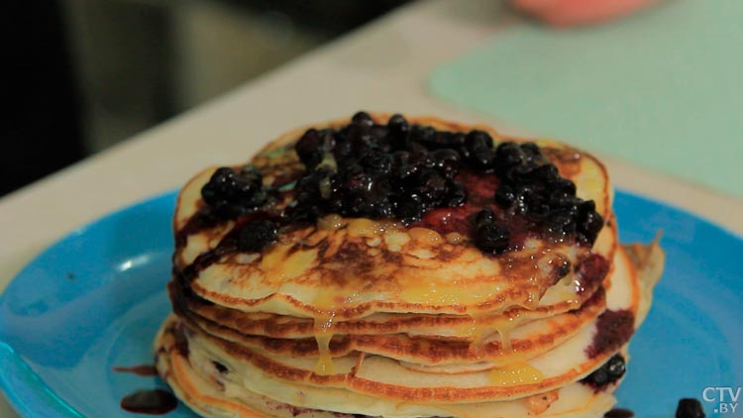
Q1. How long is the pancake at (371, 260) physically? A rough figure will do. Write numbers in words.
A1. fourteen centimetres

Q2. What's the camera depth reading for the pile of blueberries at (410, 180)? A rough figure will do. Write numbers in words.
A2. forty-seven centimetres

